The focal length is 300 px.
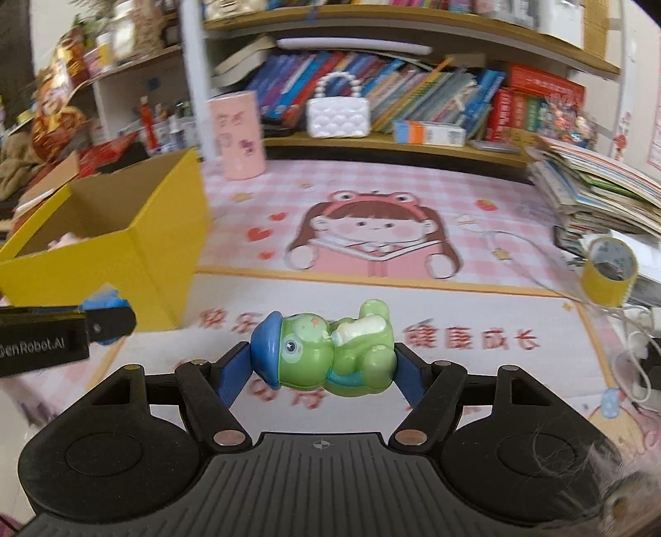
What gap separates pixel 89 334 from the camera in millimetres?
109

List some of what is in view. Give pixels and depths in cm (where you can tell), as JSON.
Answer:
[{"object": "box", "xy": [103, 252], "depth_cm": 20.8}, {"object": "blue cap", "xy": [268, 350], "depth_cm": 12.3}, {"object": "pink cylinder", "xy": [239, 134], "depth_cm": 49.3}, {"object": "white handbag", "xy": [337, 115], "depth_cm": 56.1}, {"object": "yellow tape roll", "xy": [609, 270]}, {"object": "pink cartoon mat", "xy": [372, 231], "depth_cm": 39.2}]

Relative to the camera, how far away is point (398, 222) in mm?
408

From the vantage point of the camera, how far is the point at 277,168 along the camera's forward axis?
1.913 ft

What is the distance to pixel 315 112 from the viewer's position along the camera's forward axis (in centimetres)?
55.9

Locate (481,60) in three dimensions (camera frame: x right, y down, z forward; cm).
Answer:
(37.5, -49.4, 51.1)

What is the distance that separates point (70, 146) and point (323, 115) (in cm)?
88.7

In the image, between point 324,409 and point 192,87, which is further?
point 192,87

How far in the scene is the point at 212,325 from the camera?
283 millimetres

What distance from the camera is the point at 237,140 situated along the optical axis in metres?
0.500

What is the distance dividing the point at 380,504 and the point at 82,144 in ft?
4.210

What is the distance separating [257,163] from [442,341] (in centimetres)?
45.4

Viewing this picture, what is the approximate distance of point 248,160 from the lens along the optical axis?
528 mm

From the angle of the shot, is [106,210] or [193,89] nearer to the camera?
[106,210]

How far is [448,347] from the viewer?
250 millimetres

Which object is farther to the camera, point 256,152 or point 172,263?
point 256,152

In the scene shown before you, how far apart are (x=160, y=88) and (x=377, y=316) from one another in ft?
3.618

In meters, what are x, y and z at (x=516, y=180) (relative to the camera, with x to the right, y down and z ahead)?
(0.427, -0.204, 0.551)
